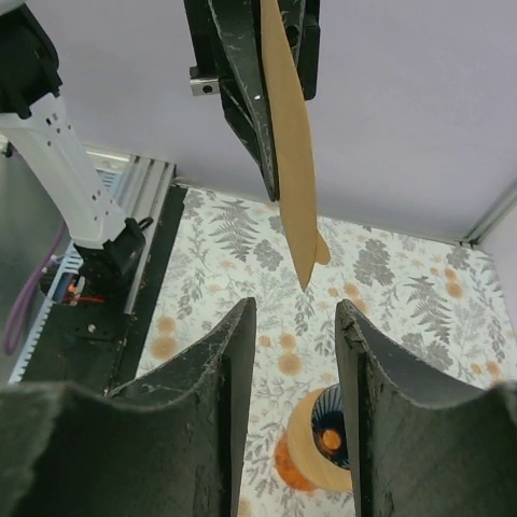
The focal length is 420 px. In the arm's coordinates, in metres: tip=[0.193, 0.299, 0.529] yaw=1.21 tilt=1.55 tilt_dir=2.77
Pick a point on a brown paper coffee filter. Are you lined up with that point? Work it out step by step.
Brown paper coffee filter: pixel (308, 248)
Where the gripper would land, going straight down: (182, 510)
Gap right in the image ≈ 0.013 m
Gap up in the image ≈ 0.047 m
Image right, in the arm's axes = (cos(yaw), sin(yaw)) = (cos(1.21), sin(1.21)) = (0.353, 0.936)
Image up, in the arm's axes = (-sin(yaw), cos(yaw)) = (-0.936, 0.353)
Move = gap right × image right + gap up × image up = 0.013 × (0.353, 0.936) + 0.047 × (-0.936, 0.353) = (-0.039, 0.029) m
New position = tip + move = (0.193, 0.299) + (-0.039, 0.029) = (0.154, 0.328) m
Length of the move = √((-0.039)² + 0.029²) = 0.049 m
Lined up (within 0.02 m)? 0.049 ≥ 0.02, so no
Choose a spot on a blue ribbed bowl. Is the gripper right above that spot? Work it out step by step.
Blue ribbed bowl: pixel (327, 409)
Where the gripper would land, going straight down: (182, 510)
Gap right in the image ≈ 0.147 m
Gap up in the image ≈ 0.092 m
Image right, in the arm's axes = (cos(yaw), sin(yaw)) = (cos(1.21), sin(1.21)) = (0.353, 0.936)
Image up, in the arm's axes = (-sin(yaw), cos(yaw)) = (-0.936, 0.353)
Move = gap right × image right + gap up × image up = 0.147 × (0.353, 0.936) + 0.092 × (-0.936, 0.353) = (-0.034, 0.170) m
New position = tip + move = (0.193, 0.299) + (-0.034, 0.170) = (0.159, 0.469) m
Length of the move = √((-0.034)² + 0.170²) = 0.173 m
Lined up (within 0.02 m)? 0.173 ≥ 0.02, so no
